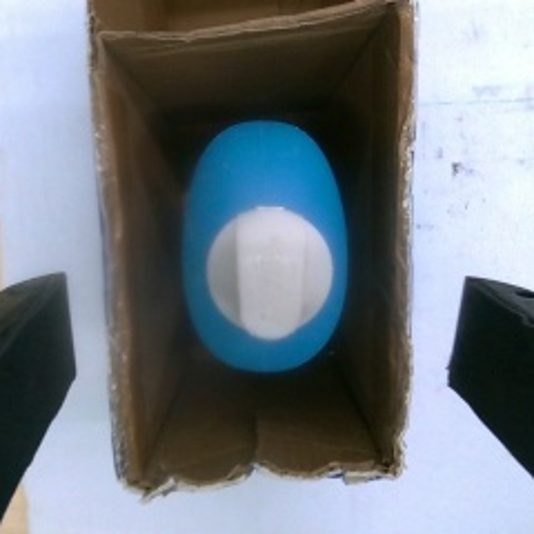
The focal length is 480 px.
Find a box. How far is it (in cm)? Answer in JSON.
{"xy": [208, 63], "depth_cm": 18.1}
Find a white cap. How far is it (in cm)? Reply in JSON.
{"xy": [270, 268], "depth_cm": 11.9}
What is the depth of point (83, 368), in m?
0.338
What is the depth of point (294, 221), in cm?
12.4
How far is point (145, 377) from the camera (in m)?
0.182
